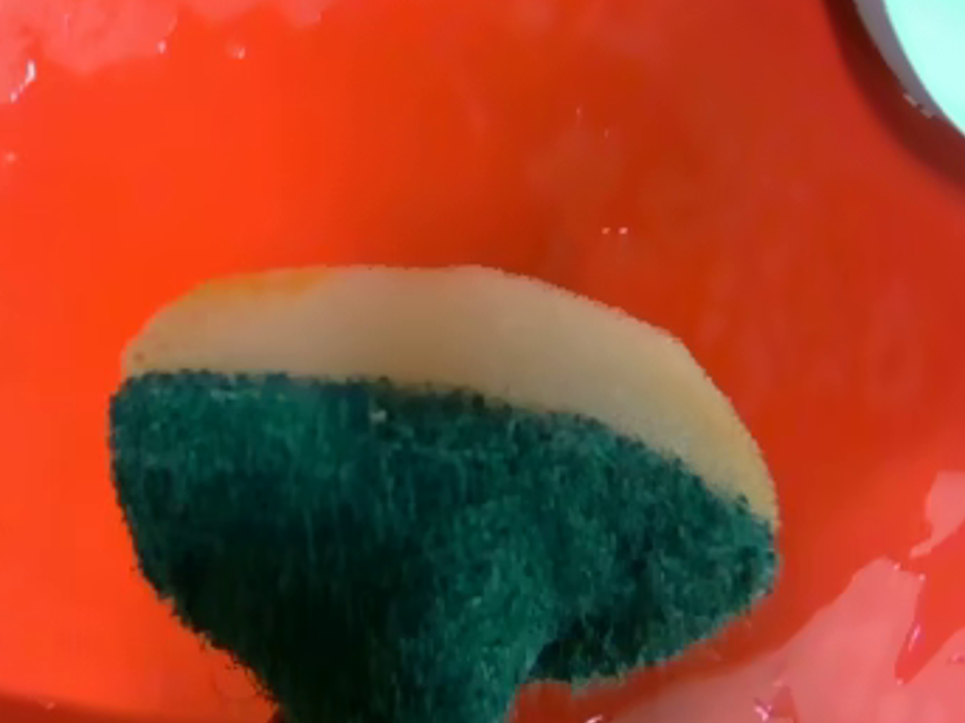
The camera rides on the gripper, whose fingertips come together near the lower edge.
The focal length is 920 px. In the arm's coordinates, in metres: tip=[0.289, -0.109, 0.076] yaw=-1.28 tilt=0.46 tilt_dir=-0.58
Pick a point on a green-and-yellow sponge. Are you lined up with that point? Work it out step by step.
Green-and-yellow sponge: pixel (434, 507)
Going straight down, the gripper lands at: (223, 484)
Error right in the image: about -0.005 m, after correcting for the viewing angle (in raw pixels, the point is right of the landing spot)
Error up in the image: about 0.029 m, after correcting for the viewing angle (in raw pixels, the point is below the landing spot)
Image right, in the arm's axes = (cos(yaw), sin(yaw)) = (cos(-1.28), sin(-1.28)) = (0.287, -0.958)
Image up, in the arm's axes = (-sin(yaw), cos(yaw)) = (0.958, 0.287)
Move = error right * image right + error up * image up = -0.005 * (0.287, -0.958) + 0.029 * (0.958, 0.287) = (0.026, 0.013) m
Goal = tip + move = (0.289, -0.109) + (0.026, 0.013) = (0.315, -0.096) m
Distance to move = sqrt(0.026^2 + 0.013^2) = 0.029 m
Lined up (within 0.02 m)? 0.029 >= 0.02, so no
